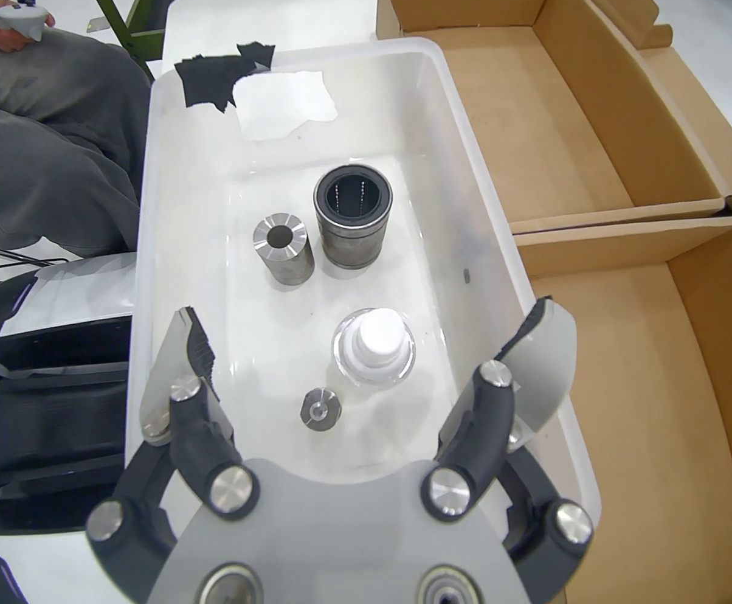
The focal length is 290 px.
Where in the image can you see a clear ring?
(372, 344)

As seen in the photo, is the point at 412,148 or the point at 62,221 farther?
the point at 62,221

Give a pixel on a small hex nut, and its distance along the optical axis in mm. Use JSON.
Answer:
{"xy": [321, 410], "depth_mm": 175}

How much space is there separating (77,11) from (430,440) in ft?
8.216

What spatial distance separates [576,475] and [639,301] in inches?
8.23

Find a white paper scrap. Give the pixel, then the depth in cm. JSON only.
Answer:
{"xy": [285, 106], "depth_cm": 21.4}

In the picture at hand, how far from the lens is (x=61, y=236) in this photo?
1.324 ft

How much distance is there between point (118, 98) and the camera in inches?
17.22

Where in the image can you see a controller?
[16,20]

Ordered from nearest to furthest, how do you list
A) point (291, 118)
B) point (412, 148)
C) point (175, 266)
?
1. point (175, 266)
2. point (291, 118)
3. point (412, 148)

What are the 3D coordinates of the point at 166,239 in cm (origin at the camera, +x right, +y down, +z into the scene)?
(-11.8, -3.7, 16.3)

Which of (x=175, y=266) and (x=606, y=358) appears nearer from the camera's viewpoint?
(x=175, y=266)

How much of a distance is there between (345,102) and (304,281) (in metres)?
0.148

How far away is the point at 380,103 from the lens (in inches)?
8.95

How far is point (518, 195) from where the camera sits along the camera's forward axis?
273 millimetres

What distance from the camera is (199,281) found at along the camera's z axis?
8.81 inches

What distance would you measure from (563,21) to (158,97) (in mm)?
430

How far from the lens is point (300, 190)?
269 mm

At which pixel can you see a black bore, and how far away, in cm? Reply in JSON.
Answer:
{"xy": [354, 219], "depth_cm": 18.4}

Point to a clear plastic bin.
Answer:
(496, 237)

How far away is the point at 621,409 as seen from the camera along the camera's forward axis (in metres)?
0.224

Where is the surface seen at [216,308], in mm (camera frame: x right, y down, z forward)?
(-123, 5, 232)

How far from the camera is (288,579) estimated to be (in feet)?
0.155
